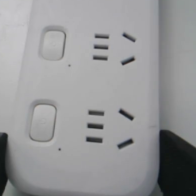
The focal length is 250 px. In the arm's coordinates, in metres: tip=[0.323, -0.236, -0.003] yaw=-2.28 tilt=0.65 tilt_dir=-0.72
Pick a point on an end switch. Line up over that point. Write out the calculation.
End switch: at (43, 121)
Spot straight below the gripper: (82, 160)
Gap right in the image ≈ -0.017 m
Gap up in the image ≈ 0.016 m
Image right, in the arm's axes = (cos(yaw), sin(yaw)) = (cos(-2.28), sin(-2.28)) = (-0.651, -0.759)
Image up, in the arm's axes = (-sin(yaw), cos(yaw)) = (0.759, -0.651)
Move = gap right × image right + gap up × image up = -0.017 × (-0.651, -0.759) + 0.016 × (0.759, -0.651) = (0.023, 0.002) m
Goal = tip + move = (0.323, -0.236) + (0.023, 0.002) = (0.346, -0.234) m
Length of the move = √(0.023² + 0.002²) = 0.023 m
Lined up already (within 0.02 m)? 0.023 ≥ 0.02, so no
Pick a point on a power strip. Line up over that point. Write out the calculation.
Power strip: at (86, 85)
Spot straight below the gripper: (82, 160)
Gap right in the image ≈ 0.002 m
Gap up in the image ≈ 0.032 m
Image right, in the arm's axes = (cos(yaw), sin(yaw)) = (cos(-2.28), sin(-2.28)) = (-0.651, -0.759)
Image up, in the arm's axes = (-sin(yaw), cos(yaw)) = (0.759, -0.651)
Move = gap right × image right + gap up × image up = 0.002 × (-0.651, -0.759) + 0.032 × (0.759, -0.651) = (0.023, -0.022) m
Goal = tip + move = (0.323, -0.236) + (0.023, -0.022) = (0.346, -0.258) m
Length of the move = √(0.023² + (-0.022)²) = 0.032 m
Lined up already (within 0.02 m)? 0.032 ≥ 0.02, so no
